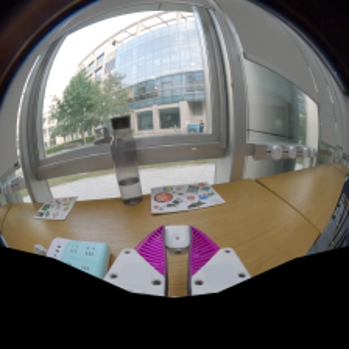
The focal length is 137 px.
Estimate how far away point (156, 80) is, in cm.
41.5
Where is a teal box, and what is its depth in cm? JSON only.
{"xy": [78, 254], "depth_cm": 16.6}
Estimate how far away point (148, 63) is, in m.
0.379
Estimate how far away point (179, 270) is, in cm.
18.8
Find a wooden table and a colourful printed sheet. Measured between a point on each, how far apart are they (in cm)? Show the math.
Wooden table: at (249, 226), depth: about 26.5 cm
Colourful printed sheet: at (184, 197), depth: about 41.0 cm
Gap across the image: about 15.5 cm
Depth gap = 41.0 - 26.5 = 14.5 cm
Distance = sqrt(gap across the image^2 + depth gap^2) = sqrt(15.5^2 + 14.5^2) = 21.2 cm
